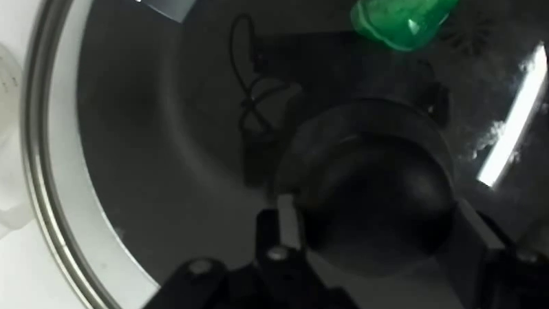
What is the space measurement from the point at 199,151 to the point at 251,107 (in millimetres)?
43

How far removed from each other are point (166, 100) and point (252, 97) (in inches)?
2.05

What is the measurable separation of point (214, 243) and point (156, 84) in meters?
0.105

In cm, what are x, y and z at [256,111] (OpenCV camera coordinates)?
(-1.1, -2.7, 31.6)

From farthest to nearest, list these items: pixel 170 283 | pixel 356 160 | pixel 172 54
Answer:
1. pixel 172 54
2. pixel 356 160
3. pixel 170 283

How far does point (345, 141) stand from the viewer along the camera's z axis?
0.155 m

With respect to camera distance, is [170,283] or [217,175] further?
[217,175]

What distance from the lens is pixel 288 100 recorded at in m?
0.314

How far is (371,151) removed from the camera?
0.151m

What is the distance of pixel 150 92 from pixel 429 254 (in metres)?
0.200

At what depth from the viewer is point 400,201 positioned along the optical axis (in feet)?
0.495

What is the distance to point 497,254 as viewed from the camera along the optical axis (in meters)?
0.130

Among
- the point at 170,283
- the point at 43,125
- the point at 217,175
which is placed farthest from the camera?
the point at 217,175

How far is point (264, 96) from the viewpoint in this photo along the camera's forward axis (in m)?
0.313

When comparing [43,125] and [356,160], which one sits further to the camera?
[43,125]

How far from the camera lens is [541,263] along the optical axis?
0.404 feet

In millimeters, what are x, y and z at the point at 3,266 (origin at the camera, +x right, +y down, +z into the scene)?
(-192, 80, 356)

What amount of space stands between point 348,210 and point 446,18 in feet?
0.601

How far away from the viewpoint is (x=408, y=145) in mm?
153

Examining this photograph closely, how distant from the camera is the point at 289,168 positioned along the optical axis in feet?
0.543

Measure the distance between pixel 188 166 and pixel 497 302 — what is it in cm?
22.3

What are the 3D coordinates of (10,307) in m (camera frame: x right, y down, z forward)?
(-0.194, 0.113, 0.367)

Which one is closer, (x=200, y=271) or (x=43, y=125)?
(x=200, y=271)
